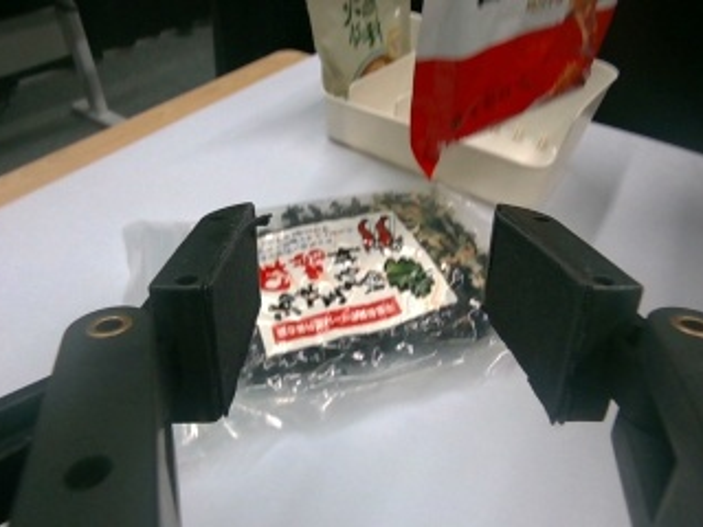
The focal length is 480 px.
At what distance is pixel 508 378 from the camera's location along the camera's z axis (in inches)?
11.24

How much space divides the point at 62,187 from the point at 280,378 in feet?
0.901

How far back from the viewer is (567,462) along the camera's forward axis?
0.251 metres

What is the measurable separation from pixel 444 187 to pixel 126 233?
0.260 m

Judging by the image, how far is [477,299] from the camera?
0.296 meters

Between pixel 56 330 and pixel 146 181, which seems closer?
pixel 56 330

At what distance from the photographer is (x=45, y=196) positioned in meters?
0.382

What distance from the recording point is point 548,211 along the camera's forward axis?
0.411 m

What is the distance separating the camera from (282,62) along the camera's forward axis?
665 millimetres

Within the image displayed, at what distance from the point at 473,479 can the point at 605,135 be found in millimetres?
430

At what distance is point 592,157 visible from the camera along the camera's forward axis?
483 mm

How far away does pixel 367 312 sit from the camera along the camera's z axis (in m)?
0.289

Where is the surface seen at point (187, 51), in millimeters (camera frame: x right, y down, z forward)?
(-793, -1028, 2277)

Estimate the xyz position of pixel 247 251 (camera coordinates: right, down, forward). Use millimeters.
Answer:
(-22, -3, 99)

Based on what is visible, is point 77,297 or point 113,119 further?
point 113,119

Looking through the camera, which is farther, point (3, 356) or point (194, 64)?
point (194, 64)

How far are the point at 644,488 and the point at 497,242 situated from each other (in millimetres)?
53
